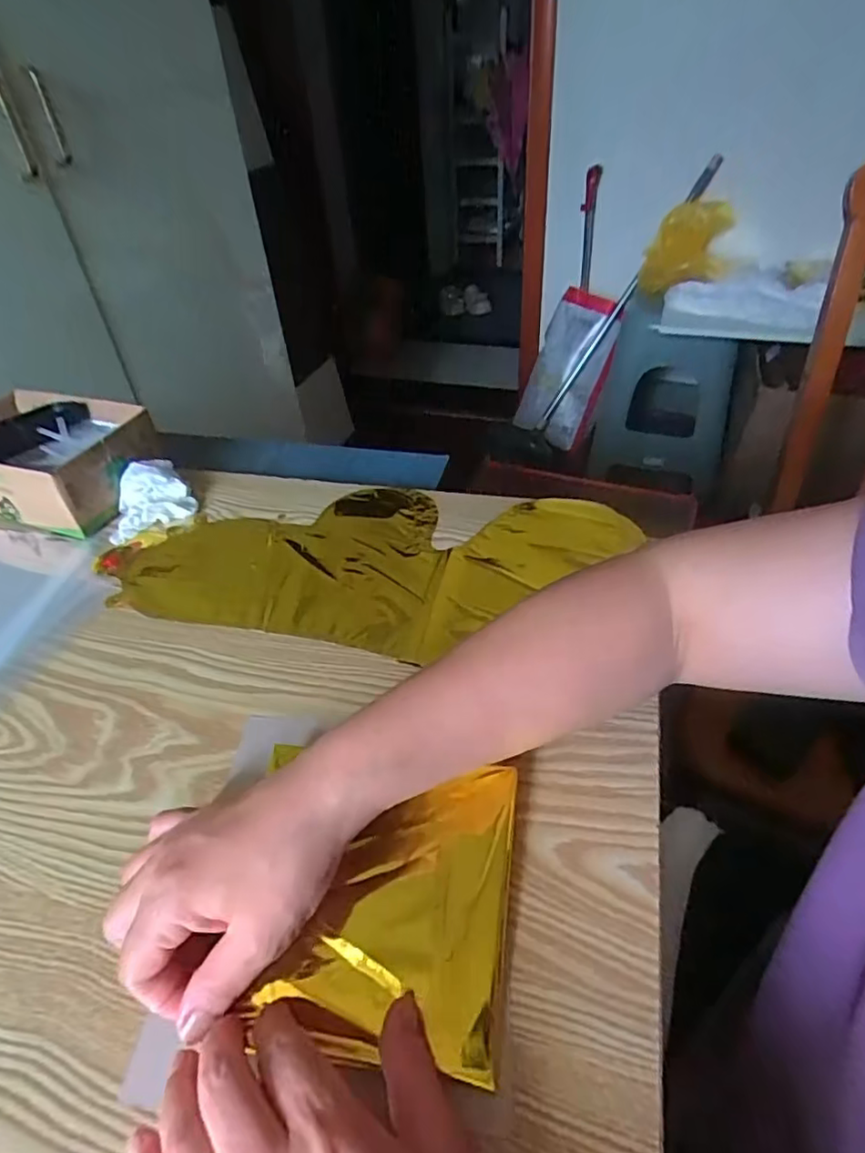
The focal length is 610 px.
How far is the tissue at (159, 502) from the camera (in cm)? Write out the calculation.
Endpoints: (118, 506), (198, 506)
Actual span: about 7.5 cm
Apparent span = 198 - 118 = 80 px
Distance = focal length * actual span / apparent span = 610 * 7.5 / 80 = 57.2 cm
